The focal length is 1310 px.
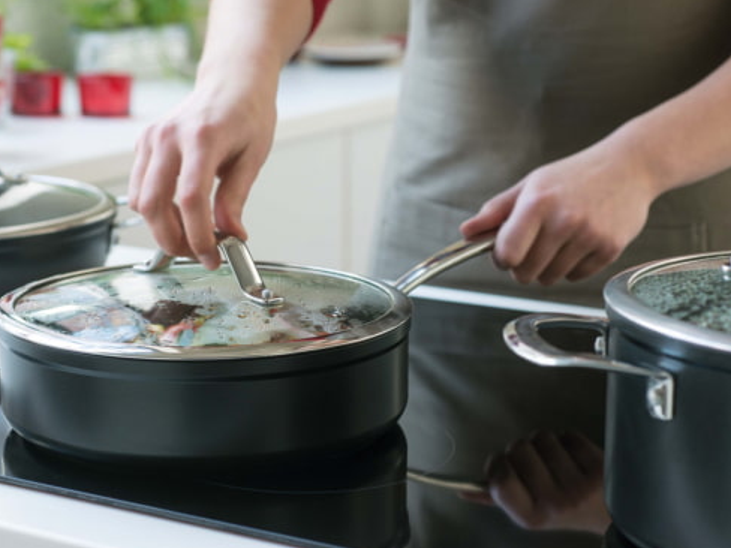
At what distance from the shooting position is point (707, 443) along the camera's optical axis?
576 mm

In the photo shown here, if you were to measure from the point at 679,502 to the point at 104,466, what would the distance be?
12.6 inches

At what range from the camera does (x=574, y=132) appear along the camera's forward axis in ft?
4.73

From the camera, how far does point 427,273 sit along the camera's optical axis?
0.85 m

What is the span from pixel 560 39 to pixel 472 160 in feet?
0.56

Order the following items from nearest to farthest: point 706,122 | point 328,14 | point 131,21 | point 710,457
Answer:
point 710,457 → point 706,122 → point 131,21 → point 328,14

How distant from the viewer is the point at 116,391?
2.29 feet

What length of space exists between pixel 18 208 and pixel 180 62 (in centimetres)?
182

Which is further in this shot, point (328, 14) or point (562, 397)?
point (328, 14)

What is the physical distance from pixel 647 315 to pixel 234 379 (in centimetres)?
22

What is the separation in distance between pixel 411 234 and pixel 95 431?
0.88 meters

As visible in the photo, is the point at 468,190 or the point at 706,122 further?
the point at 468,190

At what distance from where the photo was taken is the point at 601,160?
99 centimetres

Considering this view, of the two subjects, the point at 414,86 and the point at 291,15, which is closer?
the point at 291,15

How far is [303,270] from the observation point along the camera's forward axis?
87 centimetres

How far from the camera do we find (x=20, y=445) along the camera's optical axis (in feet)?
2.54

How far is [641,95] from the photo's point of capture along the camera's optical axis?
4.66ft

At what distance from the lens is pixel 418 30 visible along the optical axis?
5.08 ft

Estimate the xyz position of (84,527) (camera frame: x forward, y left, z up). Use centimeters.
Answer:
(66, 14, -13)

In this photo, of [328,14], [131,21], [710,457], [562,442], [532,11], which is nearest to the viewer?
[710,457]

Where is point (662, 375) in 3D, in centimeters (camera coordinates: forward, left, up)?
(59, -13, -4)

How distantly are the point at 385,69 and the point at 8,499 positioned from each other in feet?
8.24

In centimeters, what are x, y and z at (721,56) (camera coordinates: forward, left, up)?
(142, -38, 23)
